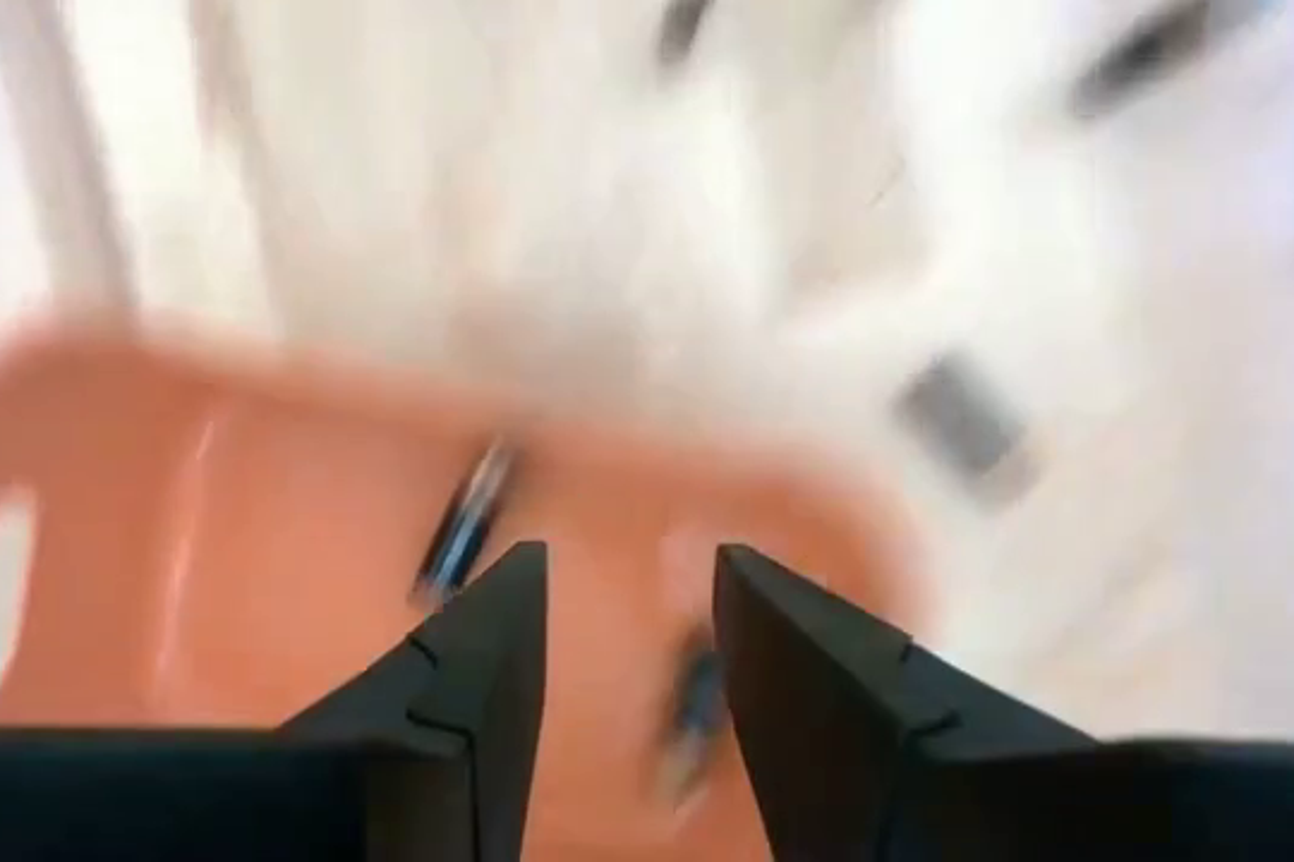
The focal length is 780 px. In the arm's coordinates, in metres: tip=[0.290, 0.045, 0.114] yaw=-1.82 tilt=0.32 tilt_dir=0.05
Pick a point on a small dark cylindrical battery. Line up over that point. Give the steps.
Small dark cylindrical battery: at (470, 516)
Going straight down, the gripper lands at: (636, 474)
Offset right in the image ~ -0.048 m
Offset up in the image ~ -0.013 m
Image right, in the arm's axes = (cos(yaw), sin(yaw)) = (cos(-1.82), sin(-1.82)) = (-0.247, -0.969)
Image up, in the arm's axes = (-sin(yaw), cos(yaw)) = (0.969, -0.247)
Move = offset right * image right + offset up * image up = -0.048 * (-0.247, -0.969) + (-0.013) * (0.969, -0.247) = (-0.001, 0.050) m
Target = tip + move = (0.290, 0.045) + (-0.001, 0.050) = (0.289, 0.095) m
Length of the move = sqrt((-0.001)**2 + 0.050**2) = 0.050 m
Lined up before the move (within 0.02 m)? 0.050 >= 0.02, so no
